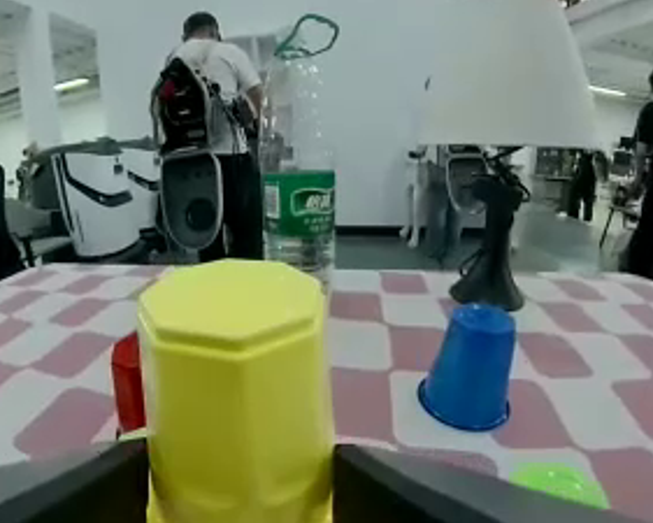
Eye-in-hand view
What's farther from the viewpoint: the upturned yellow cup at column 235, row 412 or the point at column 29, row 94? The point at column 29, row 94.
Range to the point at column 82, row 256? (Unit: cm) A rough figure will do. About 196 centimetres.
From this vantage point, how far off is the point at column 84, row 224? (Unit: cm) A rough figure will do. About 194 centimetres.
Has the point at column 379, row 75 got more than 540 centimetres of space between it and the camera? No.
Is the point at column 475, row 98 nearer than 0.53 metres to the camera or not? Yes.
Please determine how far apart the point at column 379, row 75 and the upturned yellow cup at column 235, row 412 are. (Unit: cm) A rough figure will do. About 319 centimetres.
